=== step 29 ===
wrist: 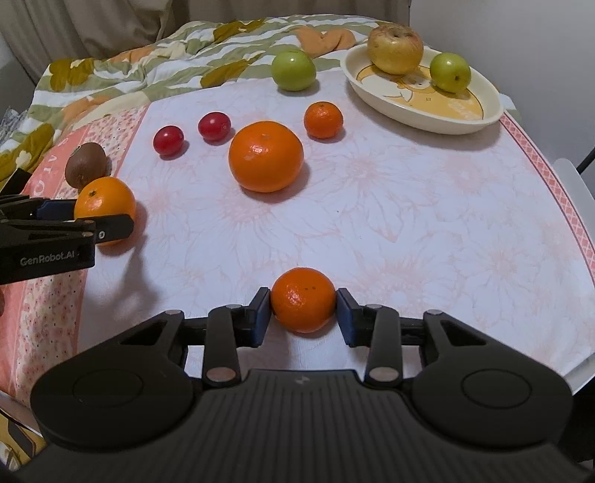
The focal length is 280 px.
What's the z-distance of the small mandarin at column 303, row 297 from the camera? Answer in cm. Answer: 12.9 centimetres
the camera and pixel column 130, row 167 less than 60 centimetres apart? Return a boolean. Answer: True
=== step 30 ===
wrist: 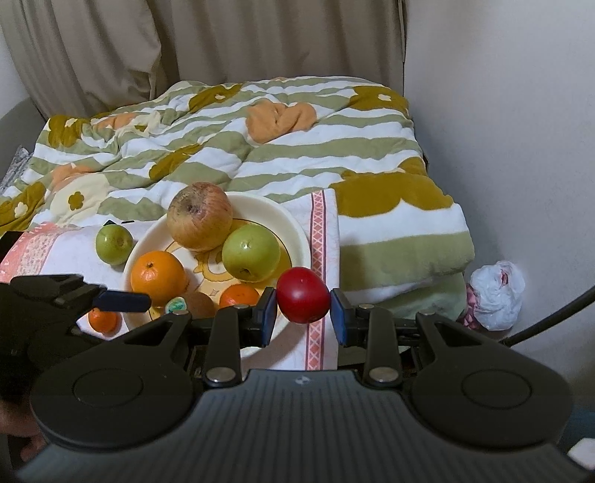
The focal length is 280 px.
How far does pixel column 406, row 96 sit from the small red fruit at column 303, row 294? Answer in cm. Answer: 122.6 centimetres
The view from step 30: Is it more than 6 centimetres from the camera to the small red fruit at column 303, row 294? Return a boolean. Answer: True
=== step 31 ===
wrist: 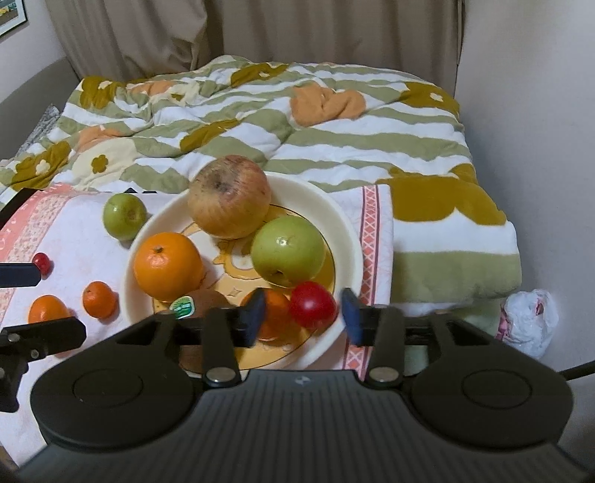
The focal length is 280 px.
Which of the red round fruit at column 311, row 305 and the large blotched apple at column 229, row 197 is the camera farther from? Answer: The large blotched apple
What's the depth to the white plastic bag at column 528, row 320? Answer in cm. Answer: 40.5 centimetres
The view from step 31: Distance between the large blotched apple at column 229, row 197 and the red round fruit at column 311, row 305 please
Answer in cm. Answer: 10.0 centimetres
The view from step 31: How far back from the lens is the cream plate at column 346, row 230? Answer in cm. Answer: 21.6 centimetres
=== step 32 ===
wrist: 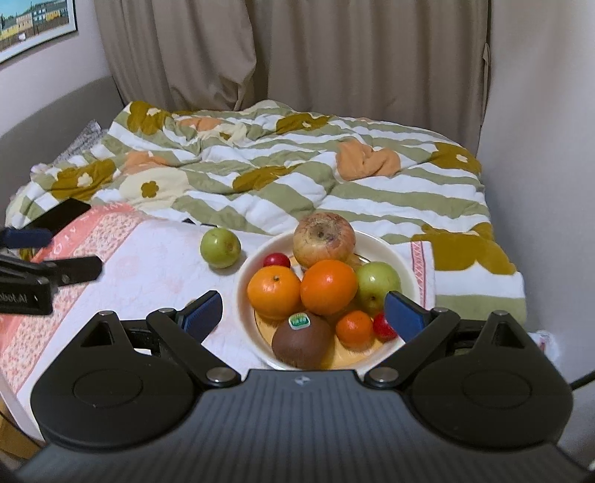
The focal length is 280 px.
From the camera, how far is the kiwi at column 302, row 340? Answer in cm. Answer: 23.2 centimetres
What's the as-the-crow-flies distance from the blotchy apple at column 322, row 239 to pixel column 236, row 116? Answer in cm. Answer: 112.4 centimetres
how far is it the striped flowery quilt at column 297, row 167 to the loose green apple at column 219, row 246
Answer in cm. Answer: 53.2 centimetres
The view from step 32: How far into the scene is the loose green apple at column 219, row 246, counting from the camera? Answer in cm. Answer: 33.4 centimetres
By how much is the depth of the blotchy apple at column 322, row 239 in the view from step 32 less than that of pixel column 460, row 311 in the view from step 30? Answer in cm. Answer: 20.1 centimetres
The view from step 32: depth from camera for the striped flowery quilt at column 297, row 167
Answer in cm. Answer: 81.5 centimetres
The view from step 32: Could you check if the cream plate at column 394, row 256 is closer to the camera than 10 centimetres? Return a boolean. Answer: False
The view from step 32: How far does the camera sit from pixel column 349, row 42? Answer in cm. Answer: 107.0 centimetres
